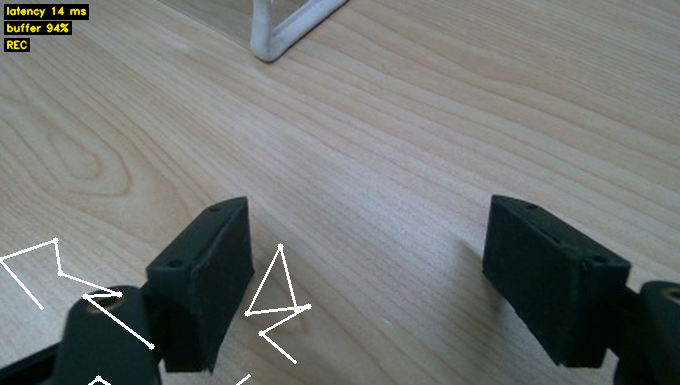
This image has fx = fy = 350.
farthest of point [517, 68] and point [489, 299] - Point [517, 68]
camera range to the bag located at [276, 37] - 5.9 inches
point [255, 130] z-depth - 5.2 inches
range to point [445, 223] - 4.5 inches
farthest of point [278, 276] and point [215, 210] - Point [278, 276]
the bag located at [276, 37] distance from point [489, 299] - 5.1 inches
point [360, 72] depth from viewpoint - 5.8 inches
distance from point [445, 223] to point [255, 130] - 3.0 inches
